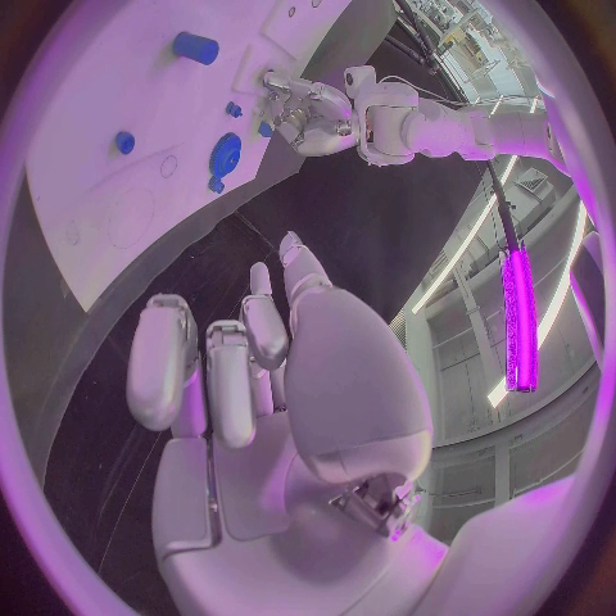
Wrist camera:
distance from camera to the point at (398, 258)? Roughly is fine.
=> ~1.08 meters.
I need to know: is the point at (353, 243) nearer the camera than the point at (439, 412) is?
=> Yes.
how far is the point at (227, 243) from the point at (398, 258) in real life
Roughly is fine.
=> ~1.10 meters.
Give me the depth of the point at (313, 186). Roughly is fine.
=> ~0.91 meters.
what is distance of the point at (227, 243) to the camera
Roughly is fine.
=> ~0.88 meters.
